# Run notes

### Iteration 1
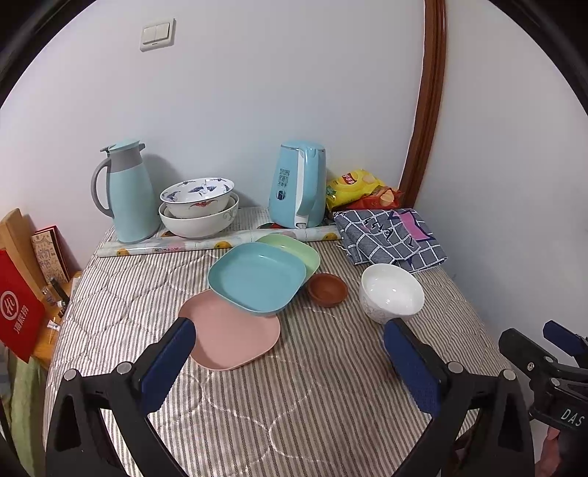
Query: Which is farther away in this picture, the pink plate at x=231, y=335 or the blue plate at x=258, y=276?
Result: The blue plate
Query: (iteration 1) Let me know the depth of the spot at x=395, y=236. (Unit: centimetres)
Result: About 52.0 cm

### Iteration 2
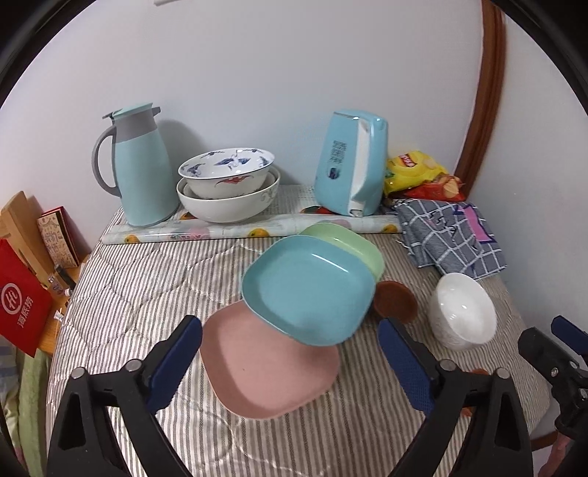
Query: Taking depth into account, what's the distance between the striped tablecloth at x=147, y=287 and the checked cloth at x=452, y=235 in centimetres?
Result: About 56.7 cm
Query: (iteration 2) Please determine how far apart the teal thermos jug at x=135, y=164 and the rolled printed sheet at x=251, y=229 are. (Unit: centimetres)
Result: About 25.2 cm

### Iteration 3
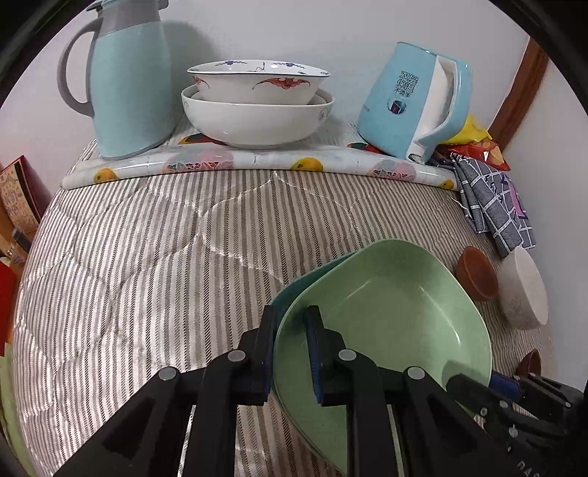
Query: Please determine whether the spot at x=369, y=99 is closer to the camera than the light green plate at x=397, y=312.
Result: No

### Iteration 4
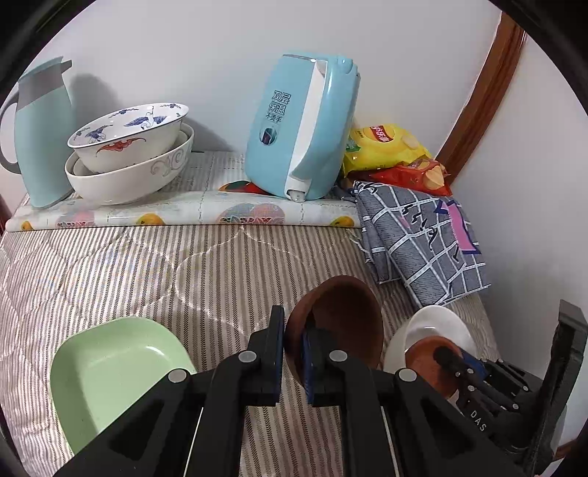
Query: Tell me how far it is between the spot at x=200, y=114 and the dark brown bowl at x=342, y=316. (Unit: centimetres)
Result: About 38.7 cm
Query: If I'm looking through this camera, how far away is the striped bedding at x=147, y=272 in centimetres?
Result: About 20.7 cm
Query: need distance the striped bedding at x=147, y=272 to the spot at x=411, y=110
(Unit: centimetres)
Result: About 56.8 cm
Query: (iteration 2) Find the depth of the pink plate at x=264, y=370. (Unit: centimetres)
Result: About 23.5 cm
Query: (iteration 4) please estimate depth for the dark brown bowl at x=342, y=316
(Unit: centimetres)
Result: About 13.8 cm
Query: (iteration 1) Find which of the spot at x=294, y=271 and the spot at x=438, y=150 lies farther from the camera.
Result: The spot at x=438, y=150
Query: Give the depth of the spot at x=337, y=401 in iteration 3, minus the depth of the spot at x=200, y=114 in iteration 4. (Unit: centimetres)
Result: -25.3 cm
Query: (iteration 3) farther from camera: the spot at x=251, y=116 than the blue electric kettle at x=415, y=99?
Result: No
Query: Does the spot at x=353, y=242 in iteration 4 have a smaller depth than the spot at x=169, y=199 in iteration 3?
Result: No
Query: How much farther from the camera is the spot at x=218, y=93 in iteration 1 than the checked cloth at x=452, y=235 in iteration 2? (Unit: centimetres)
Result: 6.7 cm
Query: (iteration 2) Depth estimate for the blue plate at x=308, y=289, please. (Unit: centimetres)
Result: About 27.7 cm
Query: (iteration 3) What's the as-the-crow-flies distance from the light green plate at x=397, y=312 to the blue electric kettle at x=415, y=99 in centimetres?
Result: About 29.7 cm
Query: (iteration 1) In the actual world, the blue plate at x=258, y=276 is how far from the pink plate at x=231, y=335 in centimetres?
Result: About 10.9 cm
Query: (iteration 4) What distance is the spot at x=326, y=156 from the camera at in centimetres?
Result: About 21.1 cm
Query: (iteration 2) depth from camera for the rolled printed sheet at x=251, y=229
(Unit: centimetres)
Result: About 37.8 cm
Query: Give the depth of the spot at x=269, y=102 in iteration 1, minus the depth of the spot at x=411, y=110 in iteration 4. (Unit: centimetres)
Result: 11.9 cm
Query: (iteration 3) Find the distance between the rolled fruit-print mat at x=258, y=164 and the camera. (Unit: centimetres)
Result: About 23.4 cm
